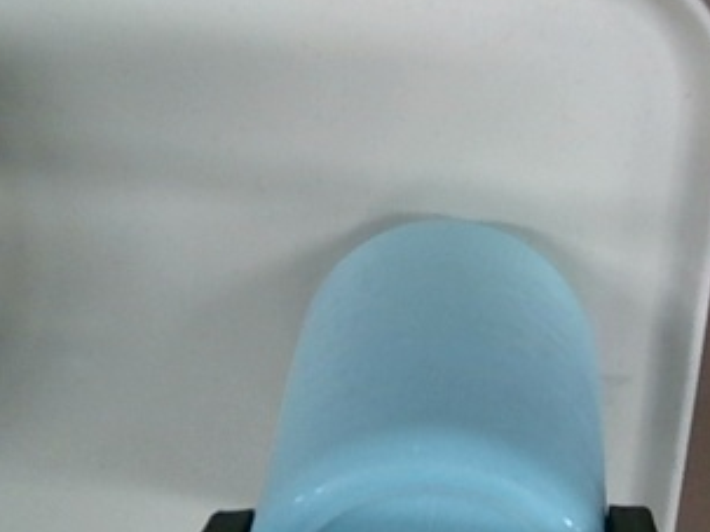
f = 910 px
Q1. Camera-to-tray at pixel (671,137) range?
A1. 20.3 cm.

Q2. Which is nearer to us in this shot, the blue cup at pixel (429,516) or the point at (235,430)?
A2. The blue cup at pixel (429,516).

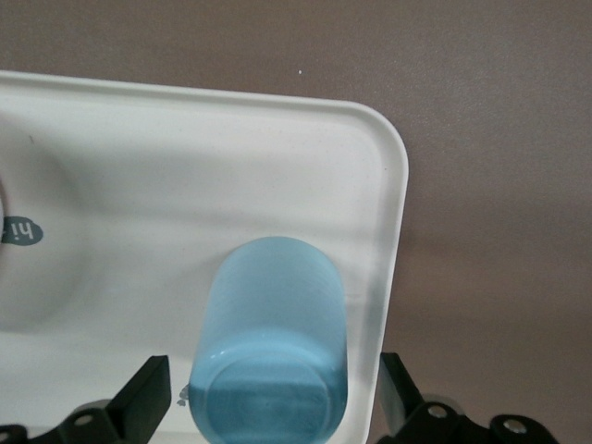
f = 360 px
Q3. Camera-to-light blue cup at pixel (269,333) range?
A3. 11.9 cm.

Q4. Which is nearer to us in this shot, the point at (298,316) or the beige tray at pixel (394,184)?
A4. The point at (298,316).

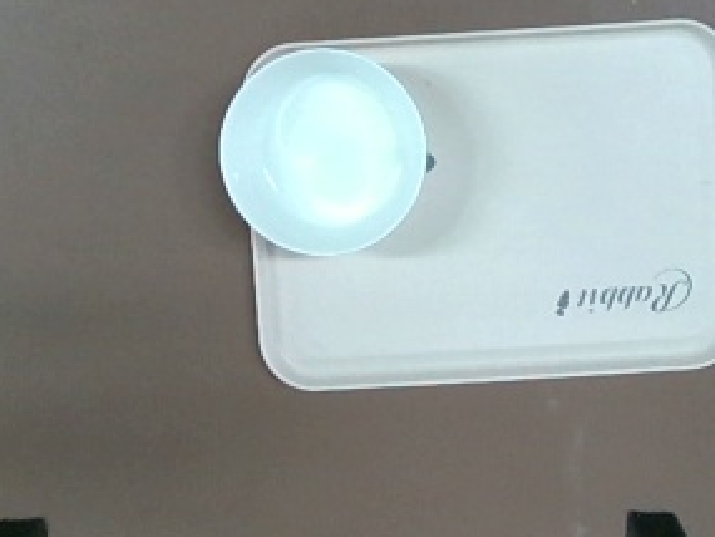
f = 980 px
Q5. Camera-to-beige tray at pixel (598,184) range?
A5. 60.4 cm.

